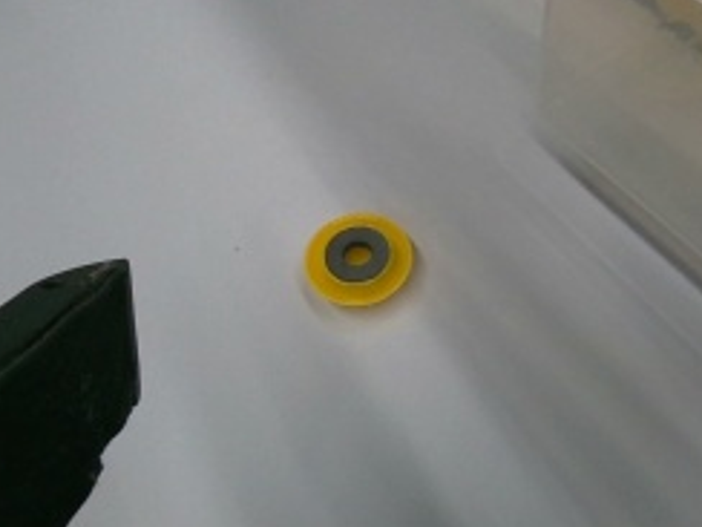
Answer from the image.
So how far away from us is pixel (381, 162) in this picture in inches? ~7.6 in
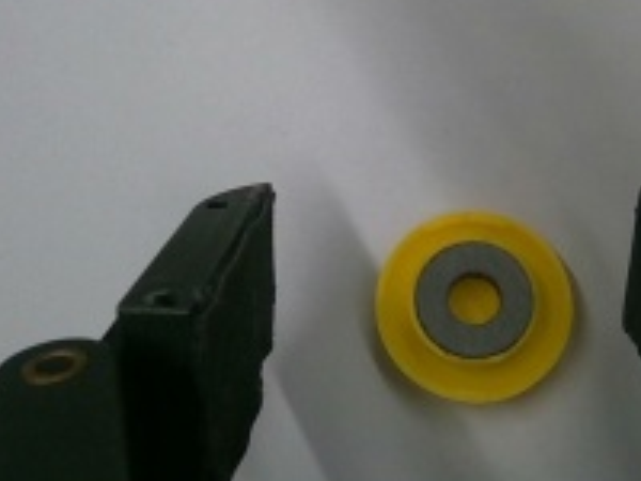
So how far away from us is pixel (11, 136) in this picture in inches? ~5.4 in
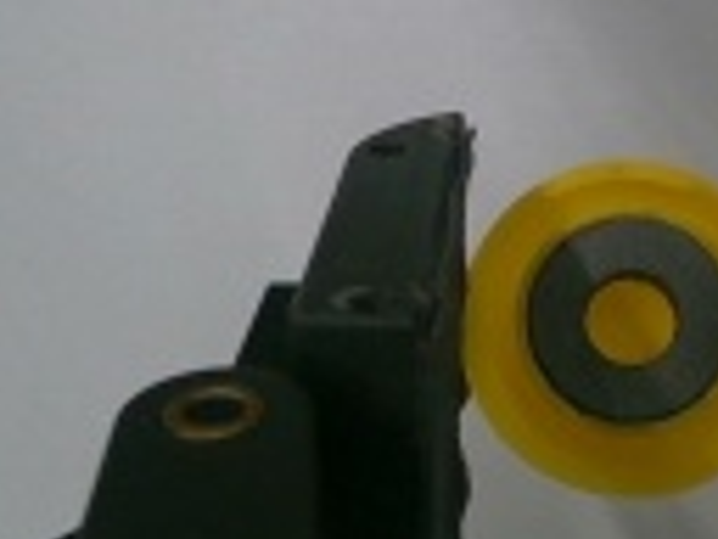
So how far away from us is pixel (227, 87) in this picture in inches? ~6.6 in
